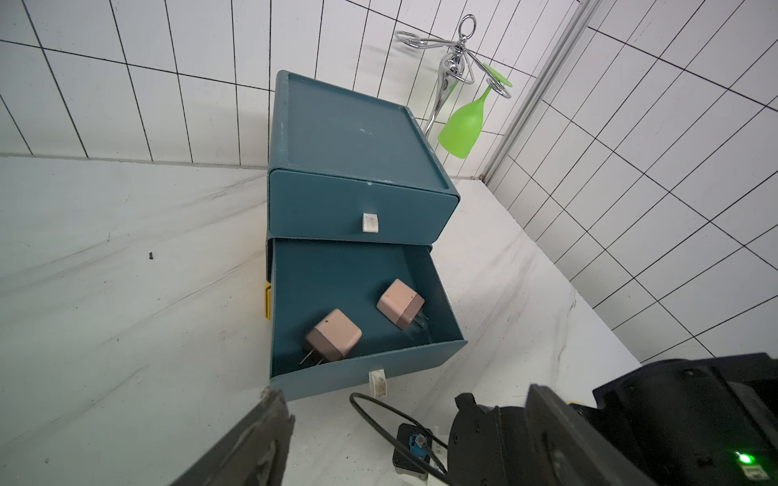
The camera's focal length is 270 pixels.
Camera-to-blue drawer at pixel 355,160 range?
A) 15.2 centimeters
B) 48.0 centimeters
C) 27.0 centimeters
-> C
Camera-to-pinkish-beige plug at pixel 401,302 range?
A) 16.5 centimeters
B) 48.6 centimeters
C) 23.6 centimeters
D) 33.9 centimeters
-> D
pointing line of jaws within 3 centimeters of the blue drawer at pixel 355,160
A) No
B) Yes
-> A
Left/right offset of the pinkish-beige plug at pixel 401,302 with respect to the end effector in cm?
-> Right: 0.2 centimeters.
